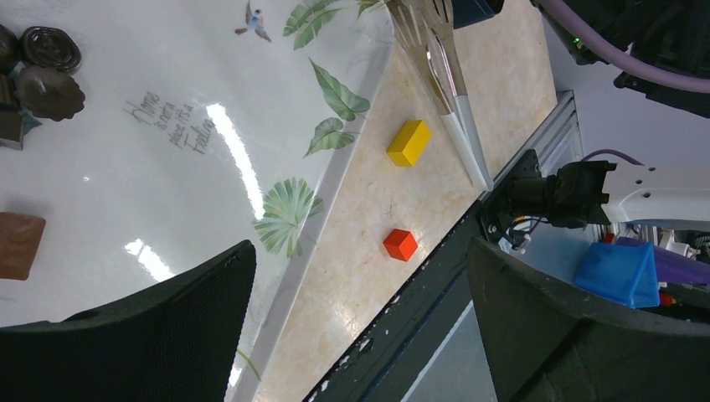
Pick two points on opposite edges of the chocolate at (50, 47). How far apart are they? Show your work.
Real size ≈ 2.3 cm
Edges: (46, 66), (56, 28)
Size in the image = √((56 - 46)² + (66 - 28)²) = 39 px
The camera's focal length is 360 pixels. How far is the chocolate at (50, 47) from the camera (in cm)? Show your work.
Depth = focal length × real size / size in the image = 360 × 2.3 / 39 = 21.2 cm
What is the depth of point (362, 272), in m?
0.402
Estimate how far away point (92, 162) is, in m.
0.230
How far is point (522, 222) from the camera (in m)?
0.591
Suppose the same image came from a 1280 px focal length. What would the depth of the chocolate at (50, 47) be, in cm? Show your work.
Depth = focal length × real size / size in the image = 1280 × 2.3 / 39 = 75.5 cm
